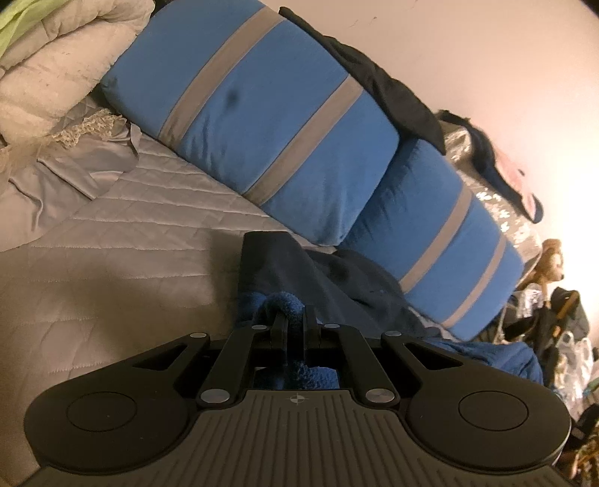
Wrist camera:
**If you measured straight from the black garment at (378, 85) to the spot at (131, 136) with a ruler, what would you get?**
Measured point to point, the black garment at (378, 85) and the spot at (131, 136) are 46.5 centimetres apart.

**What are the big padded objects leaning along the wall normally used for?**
They are cushions, used for leaning back on comfortably.

**Could you estimate how much farther the spot at (380, 268) is from the camera than the spot at (172, 223)?**
The depth gap between the spot at (172, 223) and the farther spot at (380, 268) is 16.9 centimetres.

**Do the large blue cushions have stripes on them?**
Yes, they do.

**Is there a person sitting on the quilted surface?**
No, nobody is there.

**I want to know how far the spot at (184, 171) is from the camera.**
Along the camera's viewing axis, the spot at (184, 171) is 44.0 centimetres out.

